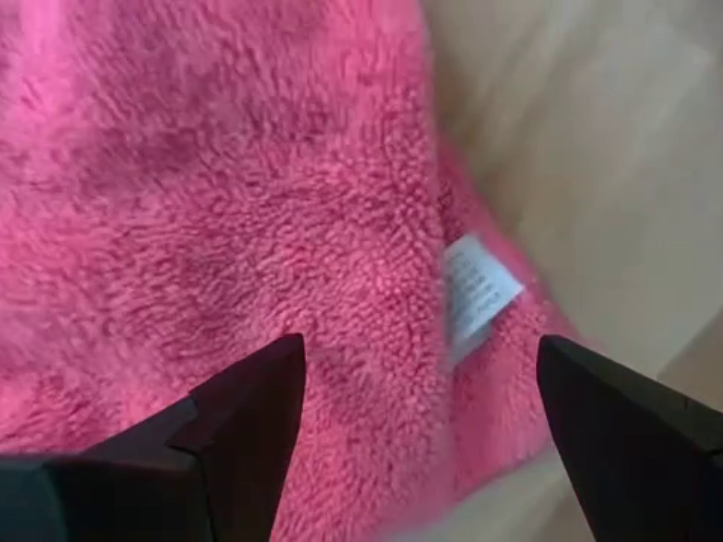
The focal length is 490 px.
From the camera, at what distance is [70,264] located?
102 millimetres

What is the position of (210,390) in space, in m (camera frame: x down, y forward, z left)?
(0.019, 0.077, 0.023)

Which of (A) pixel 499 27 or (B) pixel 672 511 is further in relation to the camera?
(A) pixel 499 27

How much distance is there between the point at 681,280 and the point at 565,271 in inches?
1.18

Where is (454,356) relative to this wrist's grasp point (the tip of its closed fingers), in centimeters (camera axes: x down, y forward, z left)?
(0.1, 1.3, -0.8)

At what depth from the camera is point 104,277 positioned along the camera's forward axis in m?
0.10

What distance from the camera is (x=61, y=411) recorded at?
0.12m

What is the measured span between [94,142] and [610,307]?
126mm

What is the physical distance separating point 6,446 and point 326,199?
0.315 feet

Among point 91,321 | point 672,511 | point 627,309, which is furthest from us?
point 627,309

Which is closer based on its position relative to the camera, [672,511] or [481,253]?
[672,511]

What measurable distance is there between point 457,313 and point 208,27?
8.1cm

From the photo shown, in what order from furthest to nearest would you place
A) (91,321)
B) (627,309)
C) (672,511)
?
(627,309) → (91,321) → (672,511)

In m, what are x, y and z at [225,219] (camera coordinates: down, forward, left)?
(-0.011, 0.102, 0.028)

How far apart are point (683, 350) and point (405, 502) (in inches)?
3.33

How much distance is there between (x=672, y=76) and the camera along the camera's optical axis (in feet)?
0.36

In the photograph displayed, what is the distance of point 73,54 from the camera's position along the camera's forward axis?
0.09m

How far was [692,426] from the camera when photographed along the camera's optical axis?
0.207 ft

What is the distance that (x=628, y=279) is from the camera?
0.12 metres

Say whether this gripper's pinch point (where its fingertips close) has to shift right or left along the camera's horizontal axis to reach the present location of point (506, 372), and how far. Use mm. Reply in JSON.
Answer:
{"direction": "right", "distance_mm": 23}

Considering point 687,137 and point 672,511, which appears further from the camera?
point 687,137

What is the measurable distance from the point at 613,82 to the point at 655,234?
0.128 feet

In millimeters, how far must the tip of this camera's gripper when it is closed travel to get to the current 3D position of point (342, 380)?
20

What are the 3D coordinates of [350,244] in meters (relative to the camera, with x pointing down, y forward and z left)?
(-0.006, 0.104, 0.002)

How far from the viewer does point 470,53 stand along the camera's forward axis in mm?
113

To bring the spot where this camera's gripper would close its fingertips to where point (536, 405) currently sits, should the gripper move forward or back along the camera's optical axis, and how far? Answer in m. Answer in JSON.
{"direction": "forward", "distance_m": 0.022}

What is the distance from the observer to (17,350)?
0.11 metres
